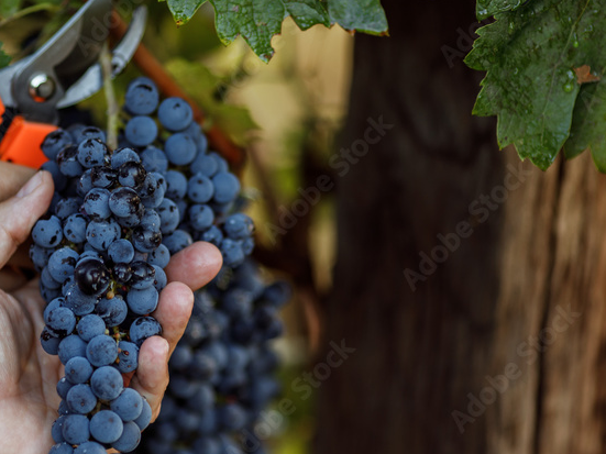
Question: Which lies at the greater depth: the grape bunch seen at (120, 269) or the metal shear blade seen at (68, 61)?
Answer: The metal shear blade

Question: How long is the metal shear blade seen at (68, 61) in actual size? I need it in m.
Answer: Approx. 0.072 metres

Question: Estimate the distance from the camera to the pruning shears. I need it in m.
Answer: Approx. 0.466 metres

